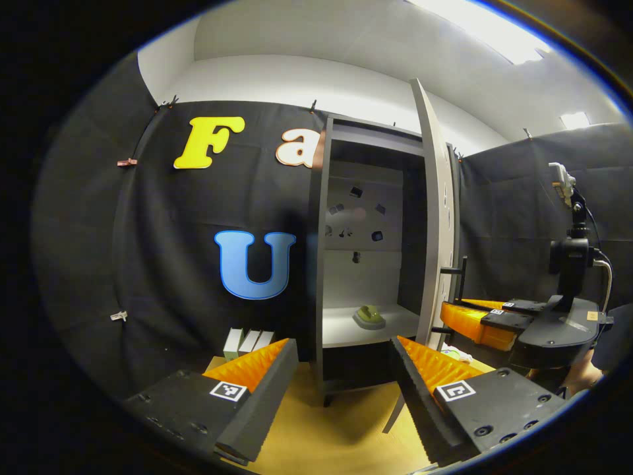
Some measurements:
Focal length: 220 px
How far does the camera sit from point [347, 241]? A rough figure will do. 31 inches
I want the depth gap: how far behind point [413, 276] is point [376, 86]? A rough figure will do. 17 inches
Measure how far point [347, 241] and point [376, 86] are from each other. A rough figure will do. 54 inches
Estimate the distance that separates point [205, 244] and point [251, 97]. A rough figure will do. 35 inches
